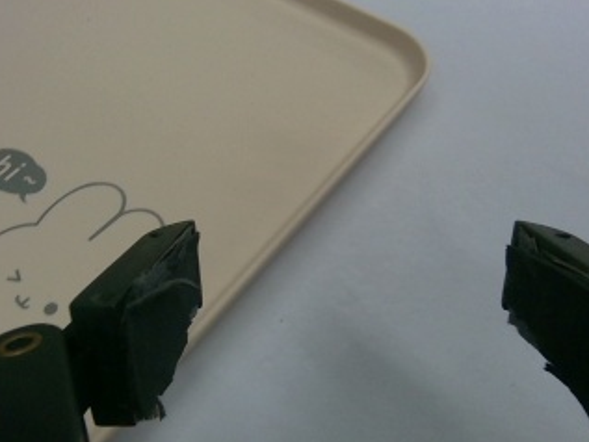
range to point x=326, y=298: 151 mm
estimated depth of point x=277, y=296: 151 mm
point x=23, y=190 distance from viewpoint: 171 mm
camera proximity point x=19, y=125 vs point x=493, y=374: point x=493, y=374
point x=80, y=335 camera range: 68 mm
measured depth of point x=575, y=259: 72 mm
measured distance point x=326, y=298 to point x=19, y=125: 159 mm
